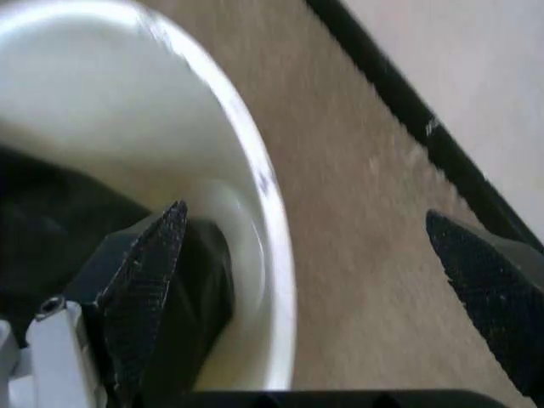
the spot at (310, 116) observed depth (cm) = 41.4
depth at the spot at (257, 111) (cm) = 42.5
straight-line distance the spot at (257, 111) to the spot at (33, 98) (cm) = 28.5
